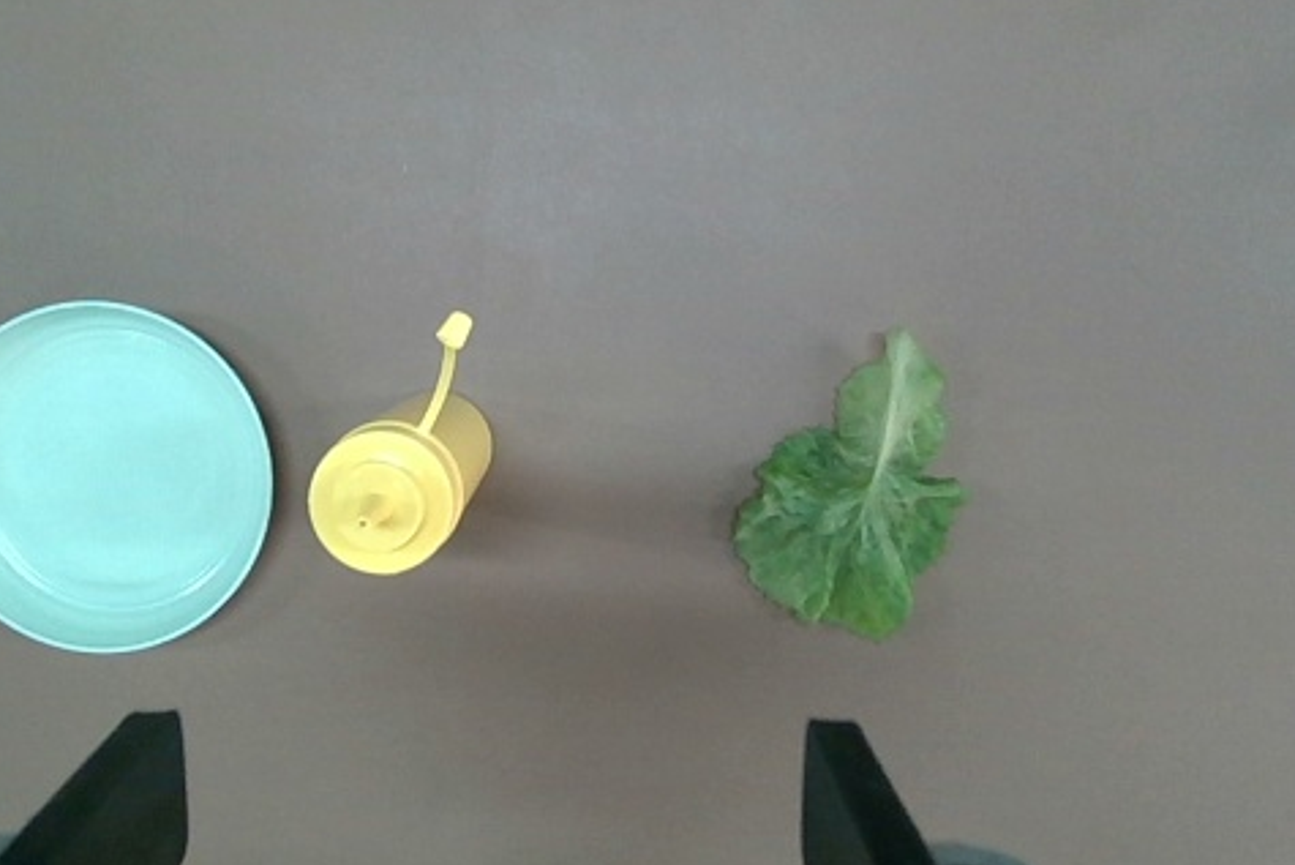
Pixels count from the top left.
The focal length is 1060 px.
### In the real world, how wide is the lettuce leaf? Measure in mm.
104

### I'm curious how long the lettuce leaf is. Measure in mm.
162

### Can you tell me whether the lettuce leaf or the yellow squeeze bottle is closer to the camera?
yellow squeeze bottle

